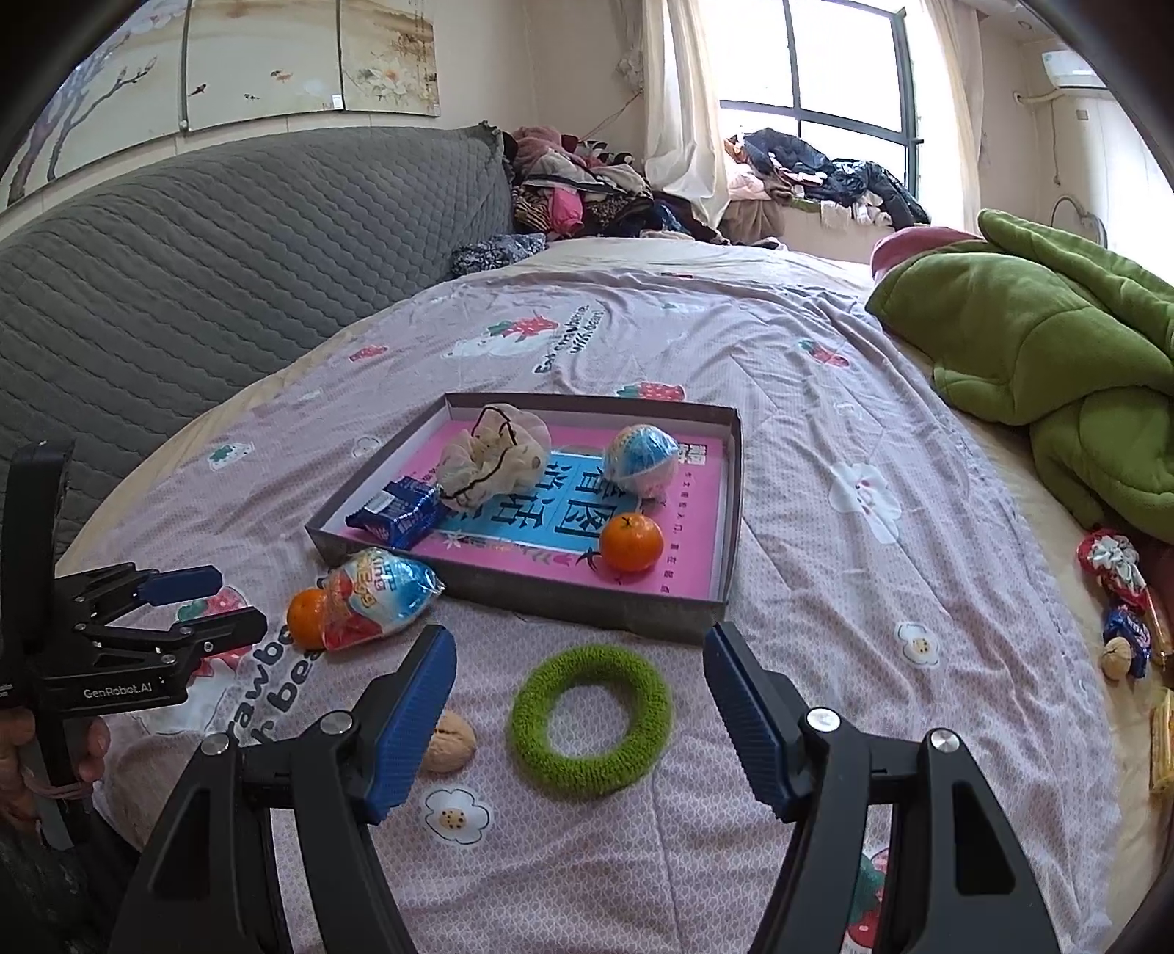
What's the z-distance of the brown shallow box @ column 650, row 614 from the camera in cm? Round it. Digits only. 24
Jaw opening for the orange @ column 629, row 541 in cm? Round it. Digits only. 4
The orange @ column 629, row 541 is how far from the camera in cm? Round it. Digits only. 26
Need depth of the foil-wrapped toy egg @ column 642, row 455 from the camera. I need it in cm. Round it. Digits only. 29
